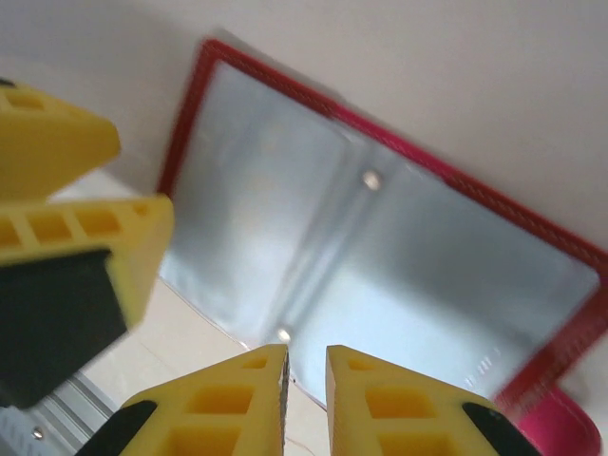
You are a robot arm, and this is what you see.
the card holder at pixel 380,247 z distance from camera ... 0.13 meters.
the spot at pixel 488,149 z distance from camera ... 0.11 meters.
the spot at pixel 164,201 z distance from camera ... 0.12 meters.
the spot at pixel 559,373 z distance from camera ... 0.11 meters.
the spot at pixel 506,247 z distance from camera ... 0.11 meters.
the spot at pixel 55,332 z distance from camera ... 0.09 meters.
